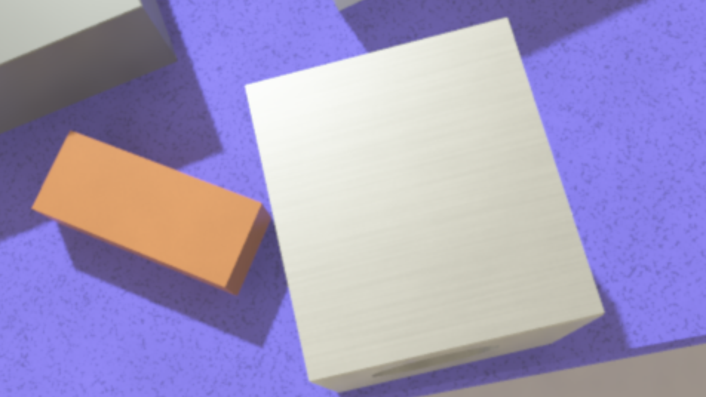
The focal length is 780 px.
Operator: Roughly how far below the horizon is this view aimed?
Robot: about 74°
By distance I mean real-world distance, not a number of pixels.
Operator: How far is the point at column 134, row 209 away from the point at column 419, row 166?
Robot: about 11 centimeters
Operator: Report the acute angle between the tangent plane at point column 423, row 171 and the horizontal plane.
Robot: about 0°
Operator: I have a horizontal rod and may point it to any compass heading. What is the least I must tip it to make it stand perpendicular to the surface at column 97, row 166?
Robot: about 90°
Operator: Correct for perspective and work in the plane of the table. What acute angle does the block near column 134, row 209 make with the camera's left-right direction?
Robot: about 22°
